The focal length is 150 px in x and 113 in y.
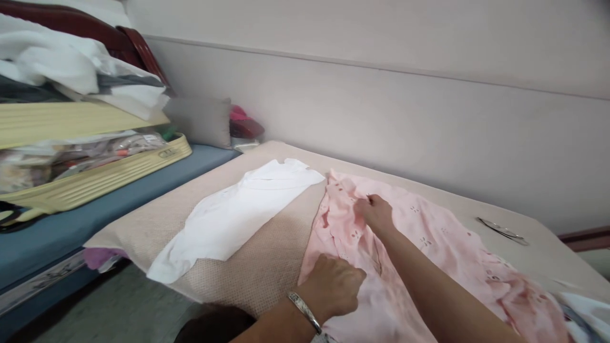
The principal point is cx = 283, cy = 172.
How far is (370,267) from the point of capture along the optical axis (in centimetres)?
37.0

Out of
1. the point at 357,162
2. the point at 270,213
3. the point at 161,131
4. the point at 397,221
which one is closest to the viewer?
the point at 270,213

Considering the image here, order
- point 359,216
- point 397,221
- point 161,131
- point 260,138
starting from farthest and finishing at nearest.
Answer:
1. point 260,138
2. point 161,131
3. point 397,221
4. point 359,216

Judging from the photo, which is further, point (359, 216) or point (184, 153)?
point (184, 153)

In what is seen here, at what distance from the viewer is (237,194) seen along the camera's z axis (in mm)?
486

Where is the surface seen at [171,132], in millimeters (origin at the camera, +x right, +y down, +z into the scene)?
(-478, -226, 645)

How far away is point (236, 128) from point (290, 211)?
0.651m

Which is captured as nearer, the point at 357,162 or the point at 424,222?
the point at 424,222

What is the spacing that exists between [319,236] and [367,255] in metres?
0.138

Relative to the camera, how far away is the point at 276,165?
647 mm

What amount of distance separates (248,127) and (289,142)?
0.243m

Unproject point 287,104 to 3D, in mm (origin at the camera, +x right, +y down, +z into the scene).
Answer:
(23, -412, 689)

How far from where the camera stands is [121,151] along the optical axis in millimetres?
456

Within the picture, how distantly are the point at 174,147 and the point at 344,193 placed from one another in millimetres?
658

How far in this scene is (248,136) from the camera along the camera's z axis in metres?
0.837

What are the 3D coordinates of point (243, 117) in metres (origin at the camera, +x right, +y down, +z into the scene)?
(-0.214, -0.396, 0.816)

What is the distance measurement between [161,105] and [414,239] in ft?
3.183

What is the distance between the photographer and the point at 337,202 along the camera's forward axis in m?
0.480

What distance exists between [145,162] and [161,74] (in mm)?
718

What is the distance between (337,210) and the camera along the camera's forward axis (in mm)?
454

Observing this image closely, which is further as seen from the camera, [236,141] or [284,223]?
[236,141]

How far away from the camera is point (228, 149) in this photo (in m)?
0.765

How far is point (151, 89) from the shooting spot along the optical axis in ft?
1.433
